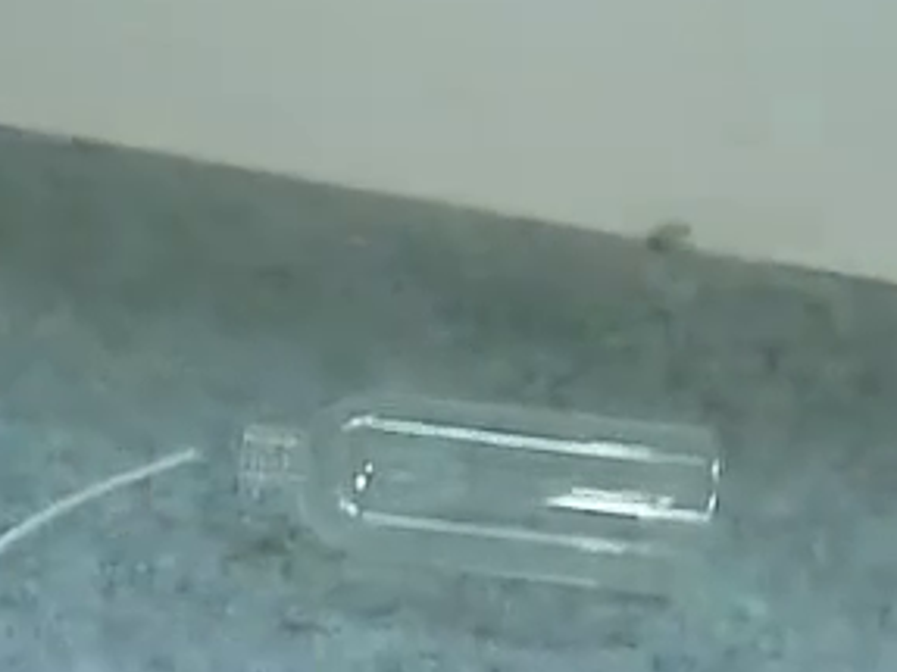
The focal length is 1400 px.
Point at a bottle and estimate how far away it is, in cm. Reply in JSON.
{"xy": [511, 492], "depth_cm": 36.7}
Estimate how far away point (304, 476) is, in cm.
36.9
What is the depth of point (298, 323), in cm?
42.4
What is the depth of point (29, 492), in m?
0.360
